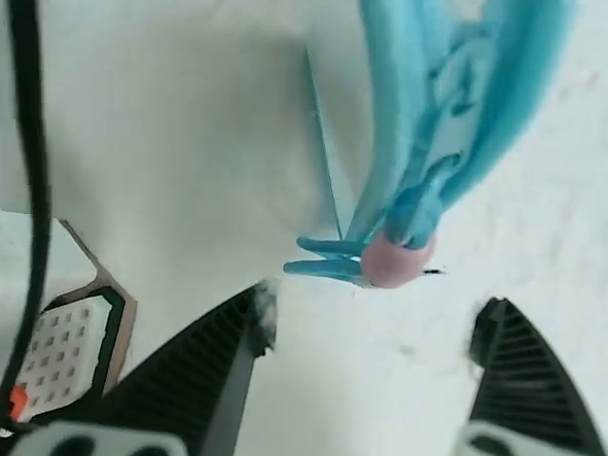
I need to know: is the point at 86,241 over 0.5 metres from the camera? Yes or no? No.
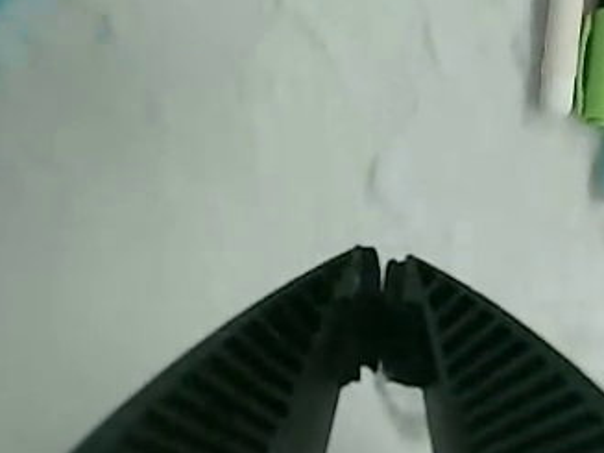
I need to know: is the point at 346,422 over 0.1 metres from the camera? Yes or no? Yes.
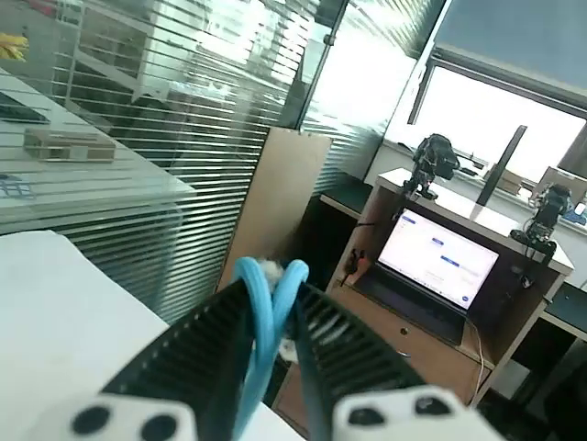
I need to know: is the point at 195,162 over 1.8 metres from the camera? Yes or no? No.
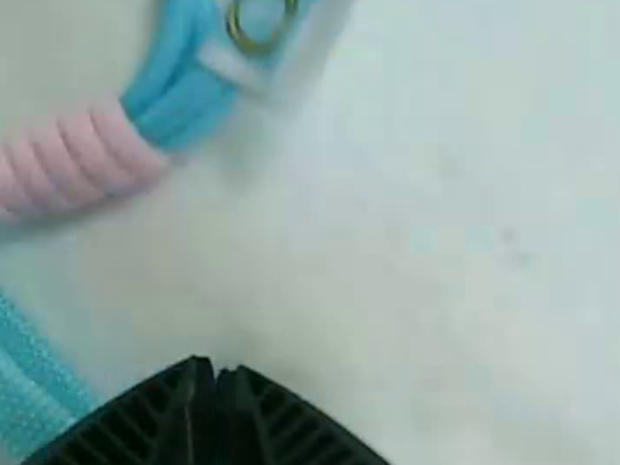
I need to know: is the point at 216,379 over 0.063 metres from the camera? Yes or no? Yes.
